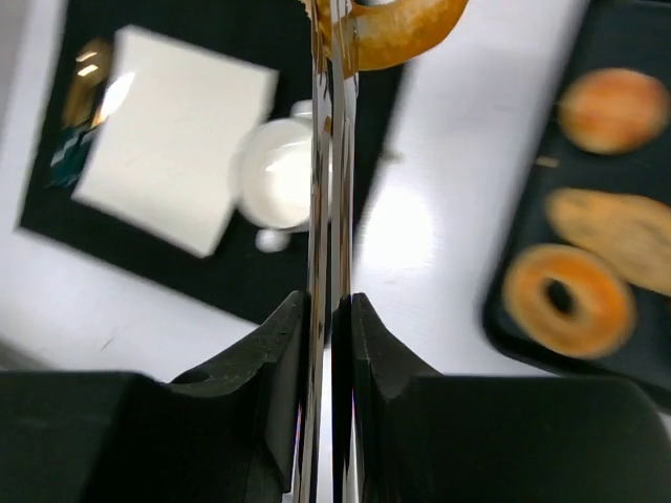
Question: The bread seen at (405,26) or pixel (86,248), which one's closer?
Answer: the bread seen at (405,26)

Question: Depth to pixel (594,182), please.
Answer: approx. 356mm

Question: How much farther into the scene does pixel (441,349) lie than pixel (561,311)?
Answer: approx. 58mm

